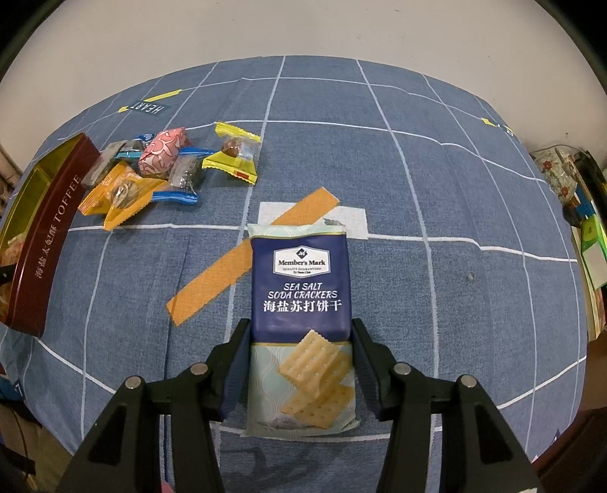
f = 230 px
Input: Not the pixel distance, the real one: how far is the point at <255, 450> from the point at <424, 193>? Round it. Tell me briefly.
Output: My estimate is 8 inches.
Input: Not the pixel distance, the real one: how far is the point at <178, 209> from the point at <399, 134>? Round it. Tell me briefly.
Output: My estimate is 8 inches.
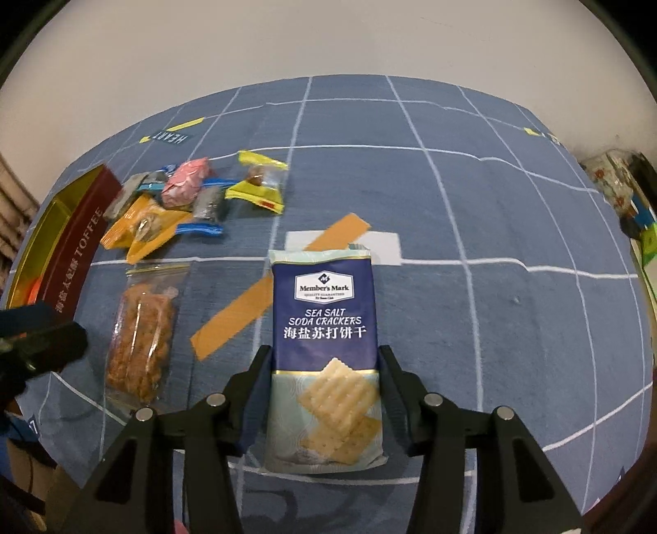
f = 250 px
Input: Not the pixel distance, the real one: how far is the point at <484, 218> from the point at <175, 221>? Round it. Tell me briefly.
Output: My estimate is 9 inches.
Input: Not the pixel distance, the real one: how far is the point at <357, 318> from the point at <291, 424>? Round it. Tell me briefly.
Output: My estimate is 2 inches.
